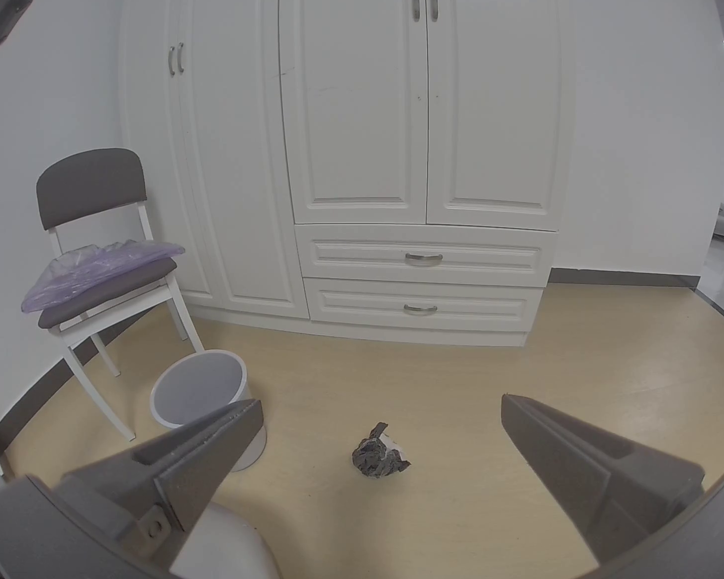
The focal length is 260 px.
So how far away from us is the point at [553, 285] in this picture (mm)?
1187 mm

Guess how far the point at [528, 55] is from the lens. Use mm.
404 mm

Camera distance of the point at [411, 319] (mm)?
857 mm

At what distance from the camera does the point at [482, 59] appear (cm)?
44.3 cm

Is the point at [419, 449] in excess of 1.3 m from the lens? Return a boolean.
false

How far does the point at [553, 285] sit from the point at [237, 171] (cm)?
155.2 cm

